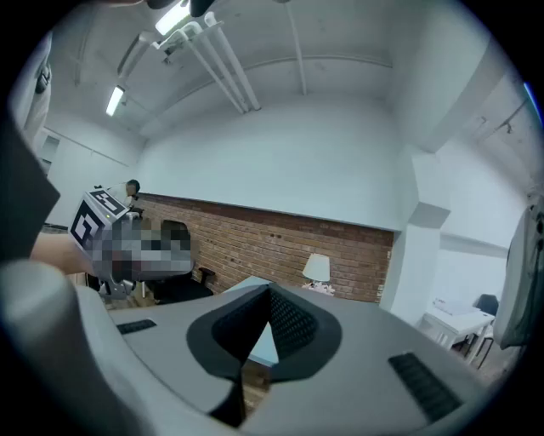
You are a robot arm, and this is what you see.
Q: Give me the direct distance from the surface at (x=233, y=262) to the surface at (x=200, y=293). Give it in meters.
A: 0.47
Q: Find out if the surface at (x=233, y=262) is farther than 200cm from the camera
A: No
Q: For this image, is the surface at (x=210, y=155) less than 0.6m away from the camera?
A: No
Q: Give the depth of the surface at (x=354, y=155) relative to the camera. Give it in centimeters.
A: 98
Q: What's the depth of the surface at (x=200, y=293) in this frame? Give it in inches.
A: 42
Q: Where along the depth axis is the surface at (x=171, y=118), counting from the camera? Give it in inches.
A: 91
